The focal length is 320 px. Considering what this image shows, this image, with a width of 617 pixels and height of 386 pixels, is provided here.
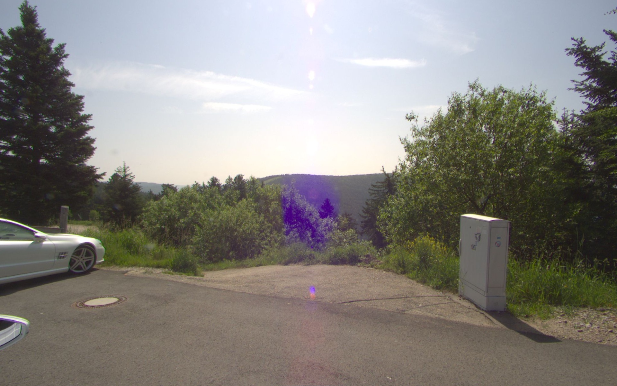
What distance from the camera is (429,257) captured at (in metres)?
6.75

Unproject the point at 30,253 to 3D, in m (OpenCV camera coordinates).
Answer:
(-5.16, 0.98, 5.84)

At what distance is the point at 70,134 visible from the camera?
1673 centimetres

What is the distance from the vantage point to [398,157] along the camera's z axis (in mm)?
12586

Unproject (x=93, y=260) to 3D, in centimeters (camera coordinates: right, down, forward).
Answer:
(-493, 134, 720)

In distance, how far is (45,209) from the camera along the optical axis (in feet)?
53.1

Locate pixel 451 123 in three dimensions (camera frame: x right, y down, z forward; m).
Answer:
(4.61, -2.36, 10.25)

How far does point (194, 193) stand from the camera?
2428cm

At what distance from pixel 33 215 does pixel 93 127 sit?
5.58 metres

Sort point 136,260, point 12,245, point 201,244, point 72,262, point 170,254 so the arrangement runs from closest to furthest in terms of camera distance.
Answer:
point 12,245 < point 72,262 < point 136,260 < point 170,254 < point 201,244

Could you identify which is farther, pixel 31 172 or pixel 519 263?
pixel 31 172

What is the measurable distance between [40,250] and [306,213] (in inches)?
572

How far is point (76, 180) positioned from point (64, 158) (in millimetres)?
1658

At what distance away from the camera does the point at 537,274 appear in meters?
14.9

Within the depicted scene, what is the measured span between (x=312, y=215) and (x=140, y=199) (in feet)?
60.7

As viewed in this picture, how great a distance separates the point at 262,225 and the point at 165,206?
11.5 m

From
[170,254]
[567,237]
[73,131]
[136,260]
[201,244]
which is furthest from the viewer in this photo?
[73,131]

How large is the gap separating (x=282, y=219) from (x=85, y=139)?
40.7 feet

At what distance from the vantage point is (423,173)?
1070cm

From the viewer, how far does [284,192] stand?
1890 cm

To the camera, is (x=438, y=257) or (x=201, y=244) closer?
(x=438, y=257)

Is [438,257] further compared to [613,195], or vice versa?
[613,195]

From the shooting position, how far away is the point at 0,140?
1640 centimetres
